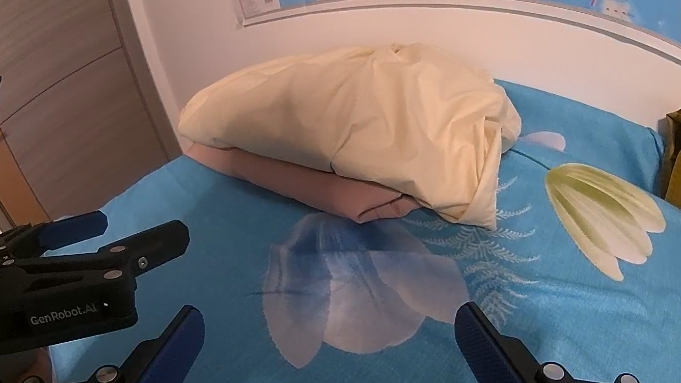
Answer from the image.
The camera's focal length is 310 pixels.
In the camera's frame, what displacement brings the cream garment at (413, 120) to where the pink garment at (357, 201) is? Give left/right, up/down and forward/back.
left by 37 mm, down by 54 mm, forward by 20 mm
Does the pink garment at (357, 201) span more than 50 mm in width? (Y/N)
N
